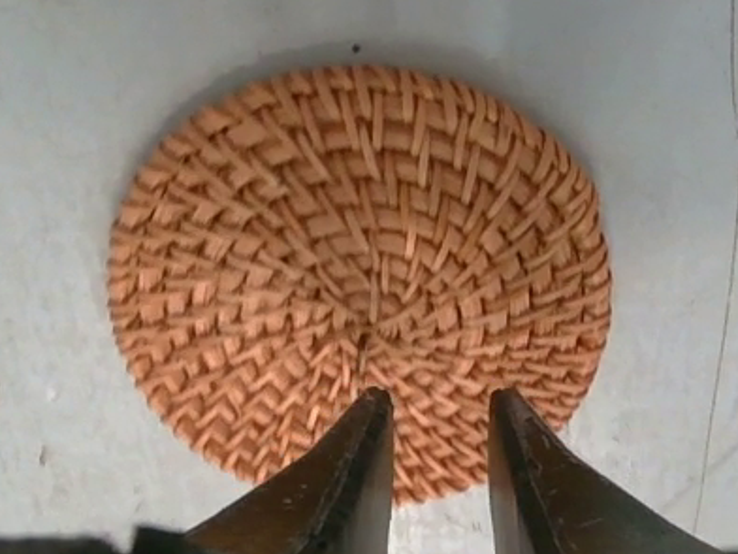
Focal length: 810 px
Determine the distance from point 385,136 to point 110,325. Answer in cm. 6.9 centimeters
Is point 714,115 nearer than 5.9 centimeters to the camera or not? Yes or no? No
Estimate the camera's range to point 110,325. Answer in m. 0.167 meters
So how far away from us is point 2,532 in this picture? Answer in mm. 199 millimeters
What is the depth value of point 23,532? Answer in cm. 19.9 centimeters
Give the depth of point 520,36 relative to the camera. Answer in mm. 134 millimeters
